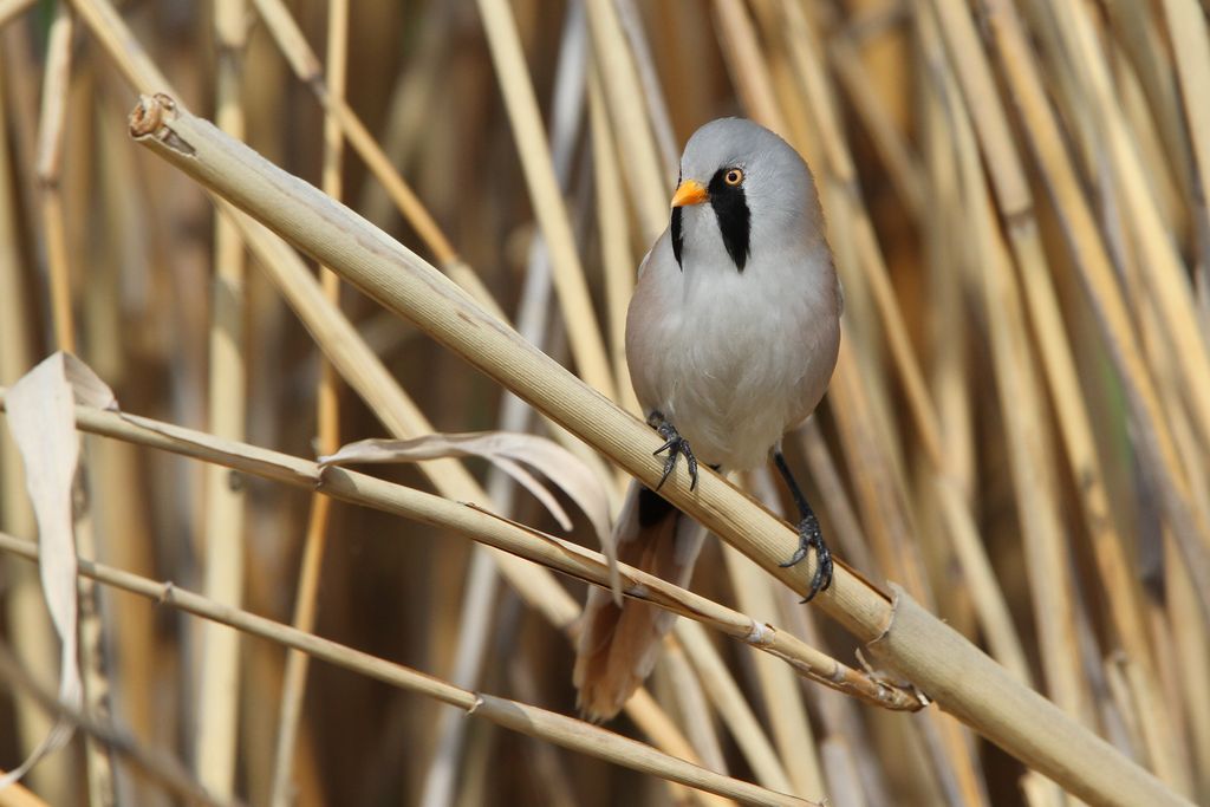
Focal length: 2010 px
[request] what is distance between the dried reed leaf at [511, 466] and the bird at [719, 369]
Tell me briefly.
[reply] Best guess: 4.0in.
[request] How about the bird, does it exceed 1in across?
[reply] Yes
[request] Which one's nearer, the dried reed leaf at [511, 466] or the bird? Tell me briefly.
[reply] That would be the dried reed leaf.
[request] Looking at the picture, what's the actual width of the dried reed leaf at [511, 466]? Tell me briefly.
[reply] Looks like 0.3in.
